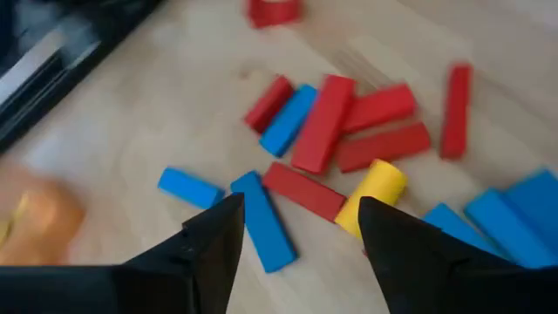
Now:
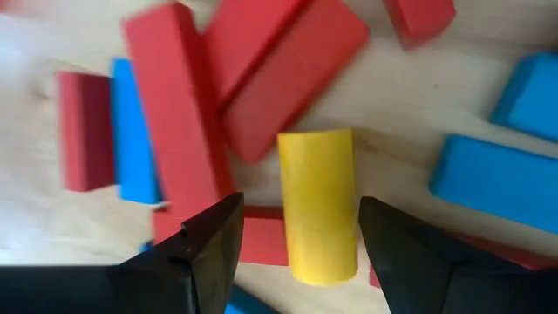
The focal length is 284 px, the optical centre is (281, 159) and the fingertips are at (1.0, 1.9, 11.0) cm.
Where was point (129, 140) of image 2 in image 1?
[285, 121]
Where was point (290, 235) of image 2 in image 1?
[348, 205]
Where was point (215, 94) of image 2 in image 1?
[343, 126]
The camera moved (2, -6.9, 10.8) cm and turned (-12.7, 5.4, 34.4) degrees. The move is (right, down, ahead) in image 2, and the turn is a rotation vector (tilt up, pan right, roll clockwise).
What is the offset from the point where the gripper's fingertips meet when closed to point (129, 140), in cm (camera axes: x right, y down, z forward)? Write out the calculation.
Same point in image 1: (285, 121)
Lens distortion: small
Without the rotation = (285, 121) rotated by (12.7, -5.4, -34.4) degrees = (216, 70)
Parallax in x = 216 − 129 = 87 px
Pixels from centre = 216 − 281 = -65 px
Depth = (focal length × move right − pixels from centre × move ahead) / parallax = (284 × 2 − (-65) × 10.8) / 87 = (568 − (-702)) / 87 = 1270 / 87 = 14.6 cm
Right of the camera = (x − centre x) × depth / focal length = (129 − 281) × 14.6 / 284 = -7.8 cm
Down from the camera = (y − centre y) × depth / focal length = (140 − 159) × 14.6 / 284 = -1.0 cm
From the fingertips = (right, down, depth) − fingertips = (-7.8, -1.0, 14.6) − (1.0, 1.9, 11.0) = (-8.8, -2.9, 3.6) cm
Between the fingers? no
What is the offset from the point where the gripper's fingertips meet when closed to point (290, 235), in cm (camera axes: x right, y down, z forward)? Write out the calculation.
Same point in image 1: (348, 205)
Lens distortion: small
Without the rotation = (348, 205) rotated by (12.7, -5.4, -34.4) degrees = (318, 108)
Parallax in y = 108 − 235 = -127 px
Pixels from centre = 108 − 159 = -51 px
Depth = (focal length × move down − pixels from centre × move ahead) / parallax = (284 × (-6.9) − (-51) × 10.8) / (-127) = (-1959.6 − (-550.8)) / (-127) = -1408.8 / (-127) = 11.1 cm
Right of the camera = (x − centre x) × depth / focal length = (290 − 281) × 11.1 / 284 = 0.4 cm
Down from the camera = (y − centre y) × depth / focal length = (235 − 159) × 11.1 / 284 = 3.0 cm
From the fingertips = (right, down, depth) − fingertips = (0.4, 3.0, 11.1) − (1.0, 1.9, 11.0) = (-0.6, 1.1, 0.1) cm
Between the fingers? maybe
